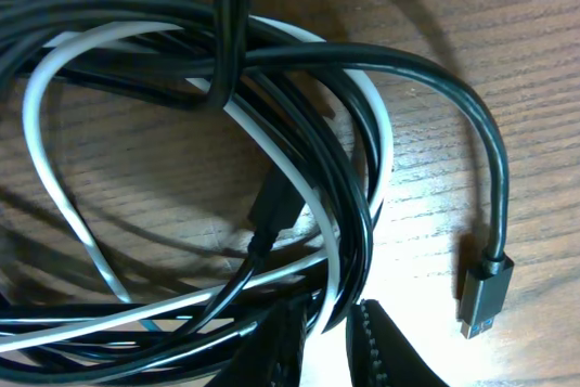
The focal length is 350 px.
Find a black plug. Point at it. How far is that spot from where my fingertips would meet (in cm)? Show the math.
Where the fingertips would meet: pixel (324, 320), depth ≈ 9.5 cm
Black plug: pixel (484, 298), depth ≈ 12.4 cm
Ahead = object depth - fingertip depth = 12.4 - 9.5 = 2.9 cm
Right of the fingertips ≈ 5.6 cm
Down from the fingertips ≈ 0.3 cm
Straight-line distance = √(ahead² + right² + down²) = √(2.9² + 5.6² + 0.3²) = 6.3 cm
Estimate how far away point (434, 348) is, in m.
0.15
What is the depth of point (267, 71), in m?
0.08
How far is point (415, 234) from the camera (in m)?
0.12
